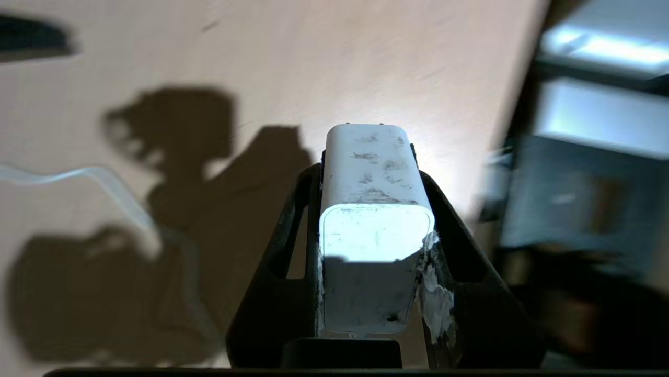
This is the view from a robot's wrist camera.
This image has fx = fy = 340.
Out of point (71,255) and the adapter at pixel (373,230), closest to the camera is the adapter at pixel (373,230).
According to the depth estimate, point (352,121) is 24.7 centimetres from the camera.
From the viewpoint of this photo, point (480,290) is 7.6 centimetres away.
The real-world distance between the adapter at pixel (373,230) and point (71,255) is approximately 23.8 centimetres.
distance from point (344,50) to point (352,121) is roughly 5.1 centimetres
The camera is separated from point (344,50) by 24.3 centimetres.
